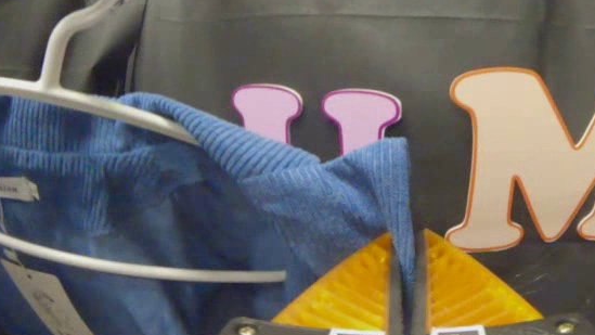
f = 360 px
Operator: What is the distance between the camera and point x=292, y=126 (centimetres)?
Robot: 57.9
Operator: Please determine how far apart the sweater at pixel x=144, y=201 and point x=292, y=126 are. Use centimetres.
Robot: 40.9
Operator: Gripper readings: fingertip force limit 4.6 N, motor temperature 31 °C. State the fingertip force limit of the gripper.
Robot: The gripper's fingertip force limit is 4.6 N.
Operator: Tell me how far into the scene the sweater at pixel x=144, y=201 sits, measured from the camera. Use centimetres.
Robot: 19.3
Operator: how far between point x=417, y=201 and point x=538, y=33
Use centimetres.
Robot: 33.9
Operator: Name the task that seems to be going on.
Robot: Handling a garment on a hanger
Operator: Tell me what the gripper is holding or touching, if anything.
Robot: The gripper has the edge of a blue ribbed garment between its two fingers.
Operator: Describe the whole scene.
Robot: A blue ribbed garment with tags hangs on a white hanger at the left, and its edge stretches down between two amber gripper fingers. Behind it is a dark surface with decorative letter shapes, including pink ones with a purple outline and a pale M with an orange outline.
